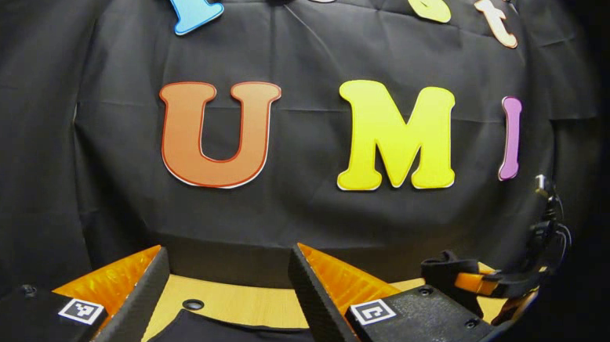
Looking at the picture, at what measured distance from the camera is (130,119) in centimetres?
49.9

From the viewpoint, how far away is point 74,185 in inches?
17.54

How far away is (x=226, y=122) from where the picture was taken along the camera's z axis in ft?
1.79

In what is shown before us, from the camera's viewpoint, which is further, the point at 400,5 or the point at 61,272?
the point at 400,5

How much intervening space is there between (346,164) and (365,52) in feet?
1.07

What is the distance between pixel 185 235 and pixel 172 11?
0.74 meters

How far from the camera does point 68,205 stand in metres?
0.43

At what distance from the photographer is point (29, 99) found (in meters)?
0.28

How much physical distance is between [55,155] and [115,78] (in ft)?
0.94

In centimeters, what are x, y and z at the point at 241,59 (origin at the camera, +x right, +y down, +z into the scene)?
(-14.3, -31.5, 54.8)

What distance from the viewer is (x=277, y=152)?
0.56 metres

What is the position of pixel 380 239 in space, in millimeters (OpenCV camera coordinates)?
(199, 194, 597)

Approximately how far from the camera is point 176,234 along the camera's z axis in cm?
54.1

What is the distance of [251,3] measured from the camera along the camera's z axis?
1.783 ft

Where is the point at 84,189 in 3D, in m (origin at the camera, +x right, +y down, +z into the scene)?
(-0.566, 0.073, 0.469)

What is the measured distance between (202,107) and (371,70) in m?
0.43

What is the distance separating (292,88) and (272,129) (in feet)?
0.41

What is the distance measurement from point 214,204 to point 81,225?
401mm

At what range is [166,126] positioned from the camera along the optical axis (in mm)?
524

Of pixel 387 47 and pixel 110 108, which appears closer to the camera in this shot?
pixel 110 108
